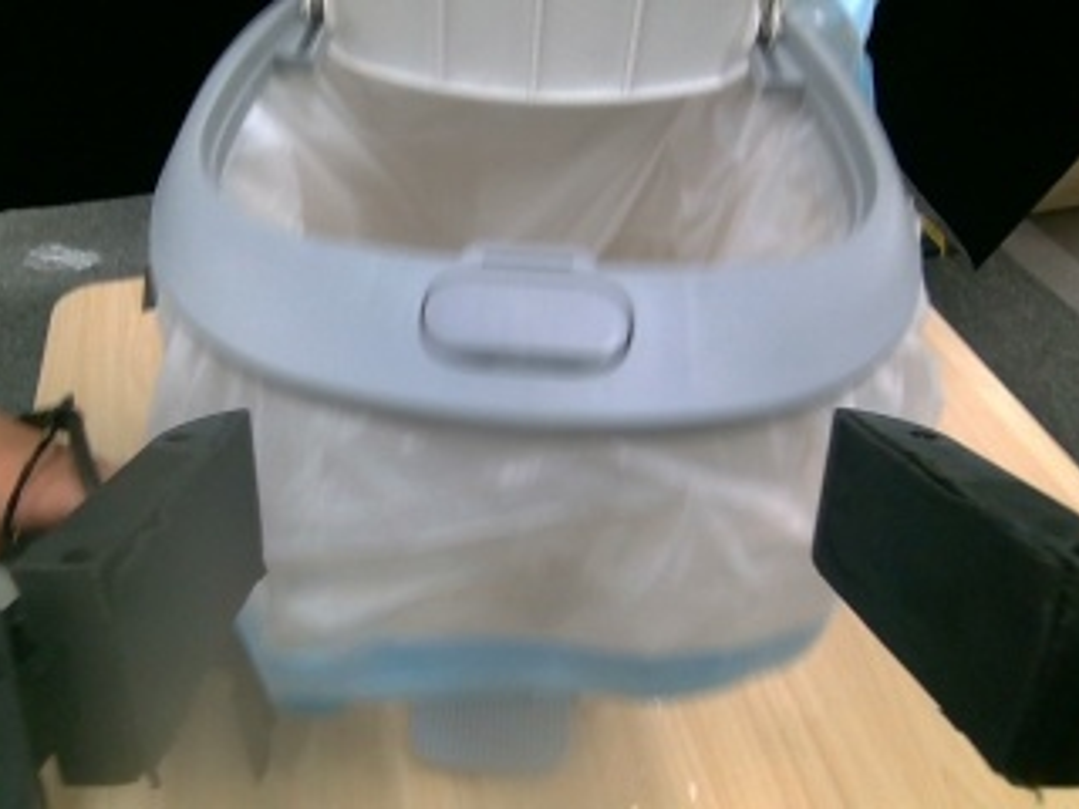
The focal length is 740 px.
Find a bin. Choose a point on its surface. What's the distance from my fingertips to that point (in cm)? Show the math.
Where the fingertips would meet: at (532, 446), depth: about 11.2 cm
Bin: at (520, 321), depth: about 14.3 cm
Ahead = object depth - fingertip depth = 14.3 - 11.2 = 3.1 cm
Right of the fingertips: about 0.0 cm
Down from the fingertips: about -2.2 cm
Distance = sqrt(ahead^2 + right^2 + down^2) = sqrt(3.1^2 + 0.0^2 + (-2.2)^2) = 3.8 cm
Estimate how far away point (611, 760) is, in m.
0.323
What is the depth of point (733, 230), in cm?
26.8
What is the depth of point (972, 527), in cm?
6.8
